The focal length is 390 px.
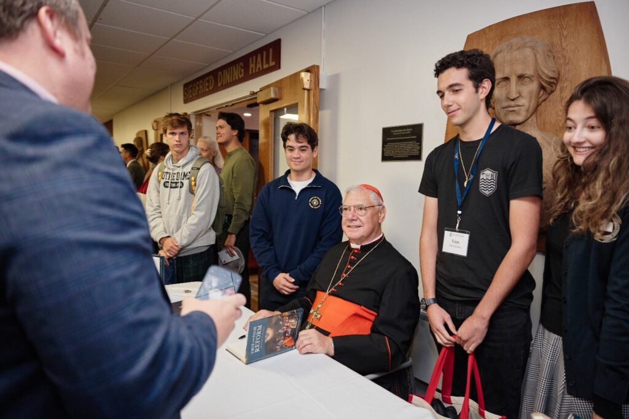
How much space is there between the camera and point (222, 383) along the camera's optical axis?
3.87 ft

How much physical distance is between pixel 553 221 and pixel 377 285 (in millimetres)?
764

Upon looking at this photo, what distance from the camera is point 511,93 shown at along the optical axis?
1.88m

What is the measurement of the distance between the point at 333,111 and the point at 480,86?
166 cm

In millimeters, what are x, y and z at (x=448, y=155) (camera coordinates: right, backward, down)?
(606, -1774, -243)

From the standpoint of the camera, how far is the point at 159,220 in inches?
119

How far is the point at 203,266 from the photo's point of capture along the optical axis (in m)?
2.99

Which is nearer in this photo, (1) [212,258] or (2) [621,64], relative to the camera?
(2) [621,64]

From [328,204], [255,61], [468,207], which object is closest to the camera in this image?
[468,207]

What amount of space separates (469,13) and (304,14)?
1629mm

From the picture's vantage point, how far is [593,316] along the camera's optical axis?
1.26 meters

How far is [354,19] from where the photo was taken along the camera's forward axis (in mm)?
2963

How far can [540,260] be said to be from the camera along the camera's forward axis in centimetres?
193

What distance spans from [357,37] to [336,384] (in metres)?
2.54

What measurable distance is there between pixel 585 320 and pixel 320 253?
1426 mm

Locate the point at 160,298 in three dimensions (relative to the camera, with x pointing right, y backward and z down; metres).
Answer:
(-0.20, -0.51, 0.12)

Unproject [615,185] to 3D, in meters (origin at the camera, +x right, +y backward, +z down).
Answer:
(0.95, -1.24, -0.08)

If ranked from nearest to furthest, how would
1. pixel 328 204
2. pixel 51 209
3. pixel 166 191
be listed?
pixel 51 209 → pixel 328 204 → pixel 166 191

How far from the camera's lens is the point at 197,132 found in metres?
5.57

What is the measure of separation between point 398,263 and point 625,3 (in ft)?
4.79

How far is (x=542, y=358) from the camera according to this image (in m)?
1.55

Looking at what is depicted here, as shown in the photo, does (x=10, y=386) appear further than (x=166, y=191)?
No

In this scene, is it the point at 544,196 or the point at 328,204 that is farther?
the point at 328,204
